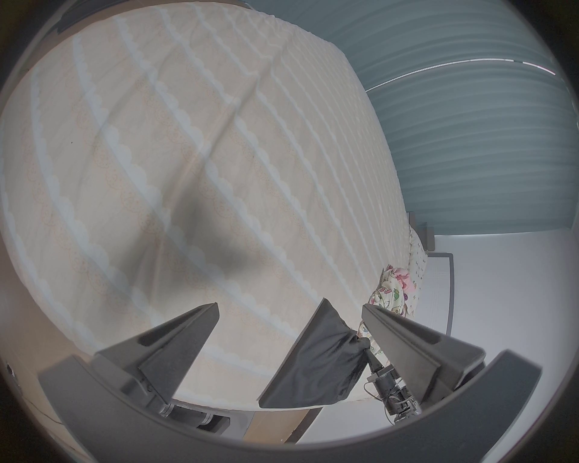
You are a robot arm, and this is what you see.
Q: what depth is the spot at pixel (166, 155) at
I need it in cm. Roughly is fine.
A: 13 cm.
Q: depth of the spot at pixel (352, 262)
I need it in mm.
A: 380 mm.
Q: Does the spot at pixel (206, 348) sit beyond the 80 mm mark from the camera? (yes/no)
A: Yes.
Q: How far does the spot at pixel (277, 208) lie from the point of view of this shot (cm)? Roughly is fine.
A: 22 cm.
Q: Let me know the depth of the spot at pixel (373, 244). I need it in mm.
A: 497 mm.
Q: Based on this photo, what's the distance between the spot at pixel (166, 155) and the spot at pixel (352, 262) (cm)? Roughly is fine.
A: 41 cm.
